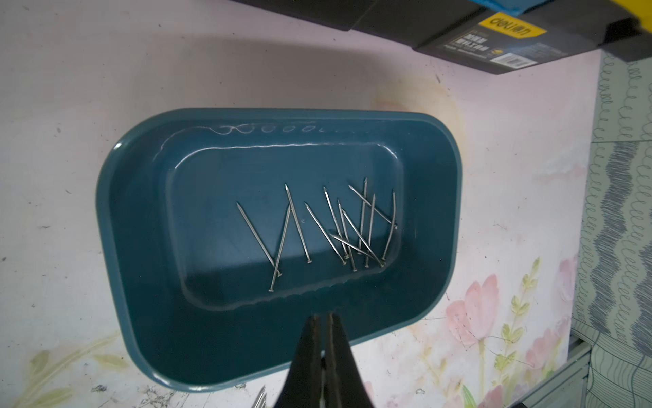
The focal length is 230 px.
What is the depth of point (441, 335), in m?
0.316
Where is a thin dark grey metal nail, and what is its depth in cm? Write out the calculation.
Pixel: (288, 204)
Edge pixels: (271, 292), (289, 205)
Apparent size = √((289 − 271)² + (292 − 205)²) = 89 px
True size ≈ 7.7 cm
Distance = focal length × true size / apparent size = 230 × 7.7 / 89 = 19.9 cm
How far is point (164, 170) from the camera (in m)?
0.161
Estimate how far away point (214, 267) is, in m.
0.195
